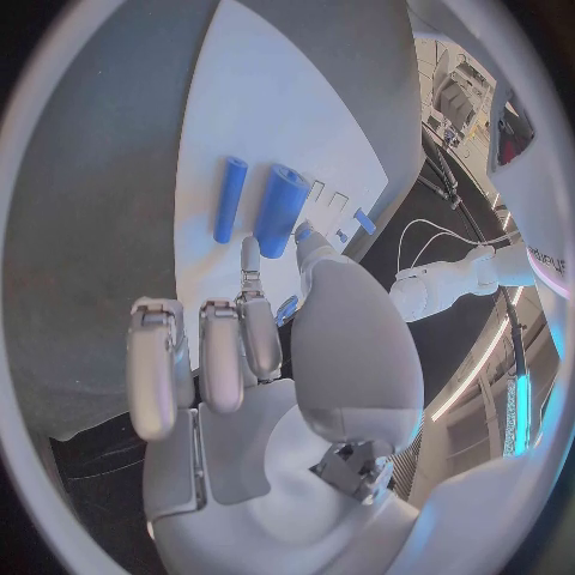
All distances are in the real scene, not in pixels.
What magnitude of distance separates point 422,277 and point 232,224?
45.5cm

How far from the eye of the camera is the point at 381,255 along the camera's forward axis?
2.359ft

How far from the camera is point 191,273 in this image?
13.1 centimetres

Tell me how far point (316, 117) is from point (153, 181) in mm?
124

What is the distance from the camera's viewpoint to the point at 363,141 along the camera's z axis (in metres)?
0.154

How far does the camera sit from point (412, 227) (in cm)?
59.4

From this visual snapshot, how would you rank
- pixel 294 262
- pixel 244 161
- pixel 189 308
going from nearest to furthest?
1. pixel 244 161
2. pixel 189 308
3. pixel 294 262

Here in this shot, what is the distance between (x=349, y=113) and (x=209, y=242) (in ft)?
0.540

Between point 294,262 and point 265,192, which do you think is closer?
point 265,192

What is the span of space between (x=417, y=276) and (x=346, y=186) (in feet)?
1.027

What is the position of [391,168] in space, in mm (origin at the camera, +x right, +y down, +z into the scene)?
(229, -198, 258)

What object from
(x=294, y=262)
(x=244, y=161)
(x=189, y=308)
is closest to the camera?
(x=244, y=161)

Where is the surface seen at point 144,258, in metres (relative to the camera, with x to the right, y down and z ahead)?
(-0.101, -0.017, 0.093)

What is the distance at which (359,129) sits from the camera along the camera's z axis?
138 millimetres

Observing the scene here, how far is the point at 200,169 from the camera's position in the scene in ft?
0.267

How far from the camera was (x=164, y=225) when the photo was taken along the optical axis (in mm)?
91

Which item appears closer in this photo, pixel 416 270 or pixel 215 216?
pixel 215 216

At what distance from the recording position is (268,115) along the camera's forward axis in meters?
0.083

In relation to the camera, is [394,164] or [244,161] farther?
[394,164]

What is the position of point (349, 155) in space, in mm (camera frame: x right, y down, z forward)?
(79, -124, 157)

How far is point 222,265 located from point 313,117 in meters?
0.134

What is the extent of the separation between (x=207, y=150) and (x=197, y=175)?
14 millimetres

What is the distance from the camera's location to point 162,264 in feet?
0.355
